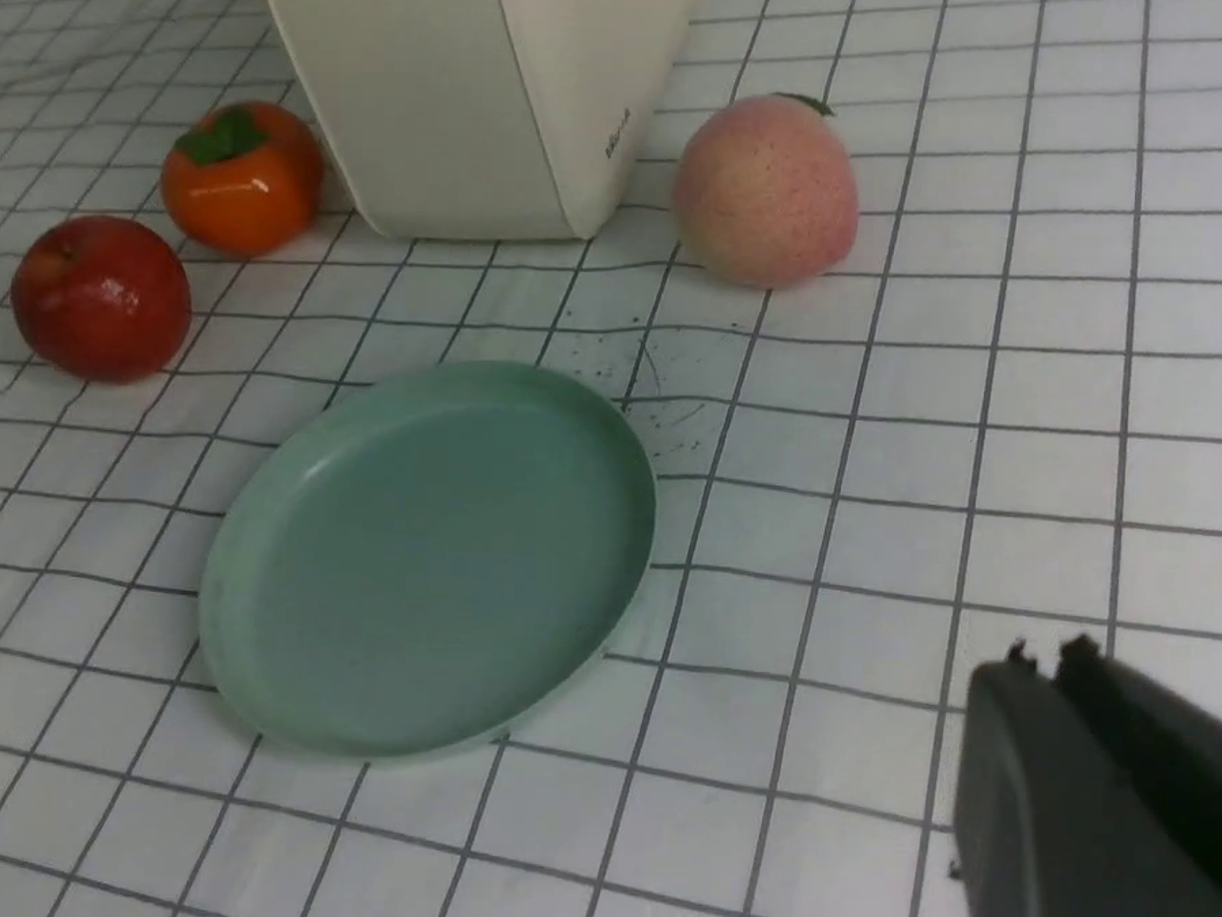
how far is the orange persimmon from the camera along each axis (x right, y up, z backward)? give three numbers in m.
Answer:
(-0.160, 0.142, -0.621)
